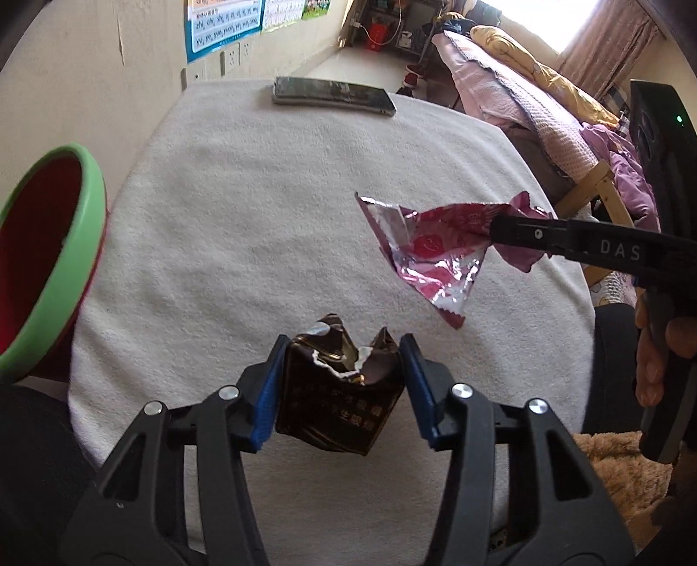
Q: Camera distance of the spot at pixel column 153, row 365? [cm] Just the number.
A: 12.6
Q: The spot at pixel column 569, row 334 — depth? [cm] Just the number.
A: 20.8
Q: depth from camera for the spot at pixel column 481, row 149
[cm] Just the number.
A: 32.4
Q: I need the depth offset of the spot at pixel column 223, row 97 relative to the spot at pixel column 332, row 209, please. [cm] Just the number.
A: 5.1
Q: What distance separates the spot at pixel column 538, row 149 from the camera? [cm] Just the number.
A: 42.6
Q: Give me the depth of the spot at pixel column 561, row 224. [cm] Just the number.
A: 10.0
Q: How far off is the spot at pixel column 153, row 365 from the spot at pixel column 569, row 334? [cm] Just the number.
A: 36.6
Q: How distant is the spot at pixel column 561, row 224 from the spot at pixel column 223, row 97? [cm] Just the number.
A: 36.6
